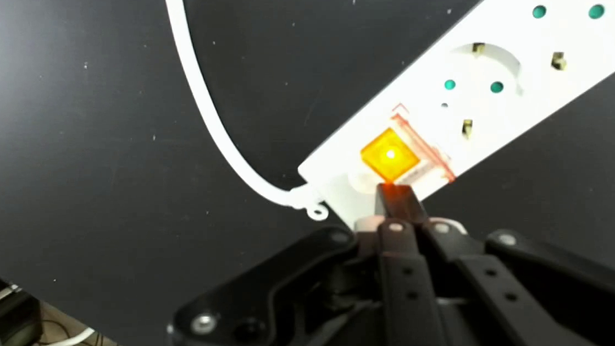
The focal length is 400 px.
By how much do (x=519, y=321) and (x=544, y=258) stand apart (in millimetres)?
39

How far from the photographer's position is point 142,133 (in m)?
0.28

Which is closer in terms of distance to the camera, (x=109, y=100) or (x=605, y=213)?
(x=605, y=213)

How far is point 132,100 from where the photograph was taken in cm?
27.3

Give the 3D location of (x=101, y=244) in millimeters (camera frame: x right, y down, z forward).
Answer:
(-171, 59, 344)

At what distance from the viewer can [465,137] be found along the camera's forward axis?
0.18 meters

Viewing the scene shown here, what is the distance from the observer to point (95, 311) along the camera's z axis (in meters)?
0.39

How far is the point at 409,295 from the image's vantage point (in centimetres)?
8.9

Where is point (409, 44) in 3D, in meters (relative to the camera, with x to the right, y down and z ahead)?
(0.050, -0.062, 0.193)

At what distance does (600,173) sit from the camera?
0.18 metres

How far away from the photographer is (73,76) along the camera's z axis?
283 millimetres

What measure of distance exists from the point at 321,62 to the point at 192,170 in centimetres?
12.0

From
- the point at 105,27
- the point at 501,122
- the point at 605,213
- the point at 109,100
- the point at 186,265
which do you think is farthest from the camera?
the point at 186,265

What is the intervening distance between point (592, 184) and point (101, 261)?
35.9cm

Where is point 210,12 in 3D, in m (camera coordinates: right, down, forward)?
(-0.054, -0.090, 0.226)

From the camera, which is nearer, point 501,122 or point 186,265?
point 501,122

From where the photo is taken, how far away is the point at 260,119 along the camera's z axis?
0.789 feet

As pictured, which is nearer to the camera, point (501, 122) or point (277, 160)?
point (501, 122)

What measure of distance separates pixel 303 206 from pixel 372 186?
0.06 meters

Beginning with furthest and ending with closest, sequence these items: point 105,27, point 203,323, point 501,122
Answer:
point 105,27 > point 501,122 > point 203,323

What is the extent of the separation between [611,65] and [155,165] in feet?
0.87

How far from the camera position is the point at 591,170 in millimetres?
185

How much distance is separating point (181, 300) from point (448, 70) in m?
0.28
